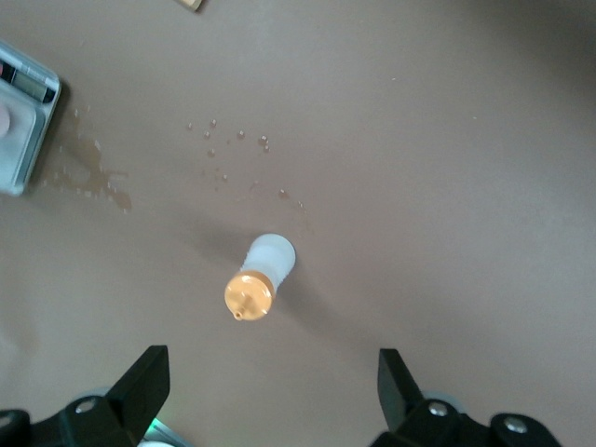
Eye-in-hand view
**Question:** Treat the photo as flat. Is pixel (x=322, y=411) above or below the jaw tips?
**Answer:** below

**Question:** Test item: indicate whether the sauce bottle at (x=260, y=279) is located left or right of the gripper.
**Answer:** left

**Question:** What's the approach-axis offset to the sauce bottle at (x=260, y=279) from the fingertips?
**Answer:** 23.3 centimeters

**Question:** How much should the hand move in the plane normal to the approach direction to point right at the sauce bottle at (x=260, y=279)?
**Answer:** 3.1 centimeters left, 2.8 centimeters down

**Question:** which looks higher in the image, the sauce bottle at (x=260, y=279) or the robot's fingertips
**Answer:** the sauce bottle at (x=260, y=279)

